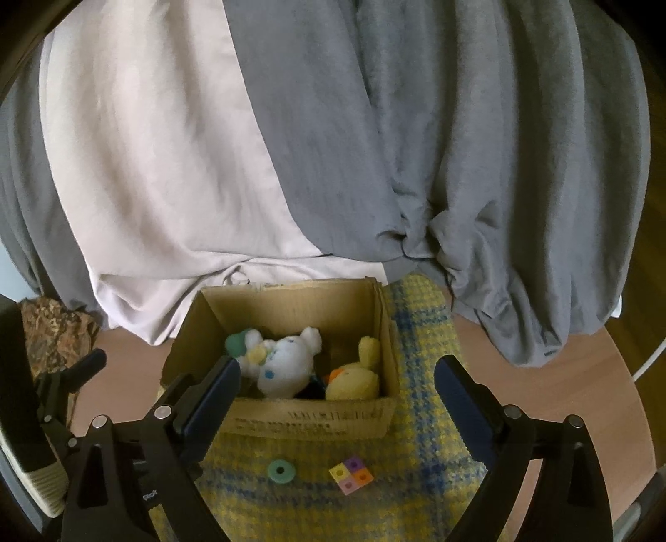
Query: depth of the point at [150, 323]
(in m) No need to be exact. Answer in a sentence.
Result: Measured from the camera, the point at [150, 323] is 0.39m away.
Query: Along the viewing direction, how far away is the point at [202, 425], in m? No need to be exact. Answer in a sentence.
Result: The distance between the lens and the point at [202, 425] is 0.07m.
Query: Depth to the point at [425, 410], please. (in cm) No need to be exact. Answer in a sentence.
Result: The point at [425, 410] has a depth from the camera of 31cm.
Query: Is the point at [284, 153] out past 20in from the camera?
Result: No.
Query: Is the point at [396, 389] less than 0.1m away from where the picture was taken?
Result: No.
